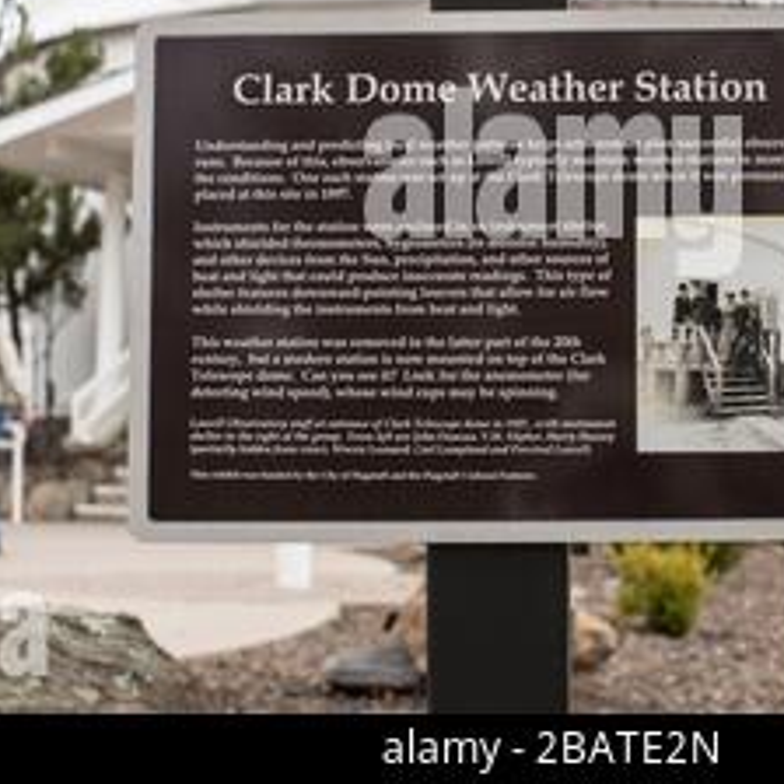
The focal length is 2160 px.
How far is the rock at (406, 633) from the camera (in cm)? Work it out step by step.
Endpoints: (421, 579), (421, 675)
Actual size ≈ 35.7 cm
Apparent size = 675 − 579 = 96 px
Depth = focal length × actual size ÷ apparent size = 2160 × 35.7 ÷ 96 = 803.2 cm
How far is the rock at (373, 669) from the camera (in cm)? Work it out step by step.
Endpoints: (323, 678), (422, 672)
Actual size ≈ 36.4 cm
Apparent size = √((422 − 323)² + (678 − 672)²) = 99 px
Depth = focal length × actual size ÷ apparent size = 2160 × 36.4 ÷ 99 = 794.2 cm
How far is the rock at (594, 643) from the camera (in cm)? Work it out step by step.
Endpoints: (586, 608), (586, 672)
Actual size ≈ 24.2 cm
Apparent size = 672 − 608 = 64 px
Depth = focal length × actual size ÷ apparent size = 2160 × 24.2 ÷ 64 = 816.8 cm
